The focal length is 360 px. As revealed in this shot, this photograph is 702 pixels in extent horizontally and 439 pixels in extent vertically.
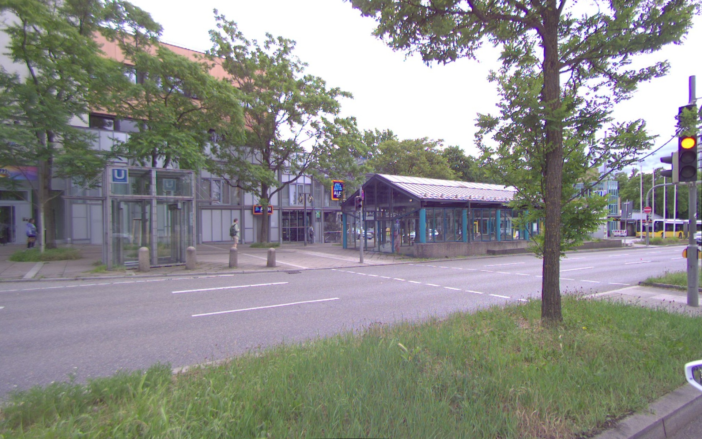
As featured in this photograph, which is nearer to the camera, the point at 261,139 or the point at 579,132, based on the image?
the point at 579,132

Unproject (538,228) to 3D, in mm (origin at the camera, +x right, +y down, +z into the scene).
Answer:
(2396, 77, 4663)

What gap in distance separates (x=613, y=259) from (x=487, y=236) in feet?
23.2

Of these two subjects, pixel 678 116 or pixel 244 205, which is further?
pixel 244 205

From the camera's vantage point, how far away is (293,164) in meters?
27.8

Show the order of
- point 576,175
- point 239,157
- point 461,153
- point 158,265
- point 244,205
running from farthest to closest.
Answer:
point 461,153 > point 244,205 > point 239,157 > point 158,265 > point 576,175

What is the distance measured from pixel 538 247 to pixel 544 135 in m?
1.33

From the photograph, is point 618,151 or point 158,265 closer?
point 618,151

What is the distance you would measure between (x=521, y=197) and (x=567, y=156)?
79 centimetres

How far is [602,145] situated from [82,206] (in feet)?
91.4

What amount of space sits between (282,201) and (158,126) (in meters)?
17.1

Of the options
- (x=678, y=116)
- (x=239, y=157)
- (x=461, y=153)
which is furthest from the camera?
(x=461, y=153)

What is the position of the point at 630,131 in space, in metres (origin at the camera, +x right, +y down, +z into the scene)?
(3.09, -0.98, 4.02)

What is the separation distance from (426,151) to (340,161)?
9.57 meters

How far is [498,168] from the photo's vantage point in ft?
15.4

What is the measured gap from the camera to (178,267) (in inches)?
496

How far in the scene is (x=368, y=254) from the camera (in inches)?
744

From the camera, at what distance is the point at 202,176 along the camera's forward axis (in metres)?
27.8

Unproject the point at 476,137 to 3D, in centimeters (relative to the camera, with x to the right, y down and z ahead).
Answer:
(175, -115, 510)

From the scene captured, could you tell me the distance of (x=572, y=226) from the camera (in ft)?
14.8

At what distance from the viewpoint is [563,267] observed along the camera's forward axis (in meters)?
13.1

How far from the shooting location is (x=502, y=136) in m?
4.50

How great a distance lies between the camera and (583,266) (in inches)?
525
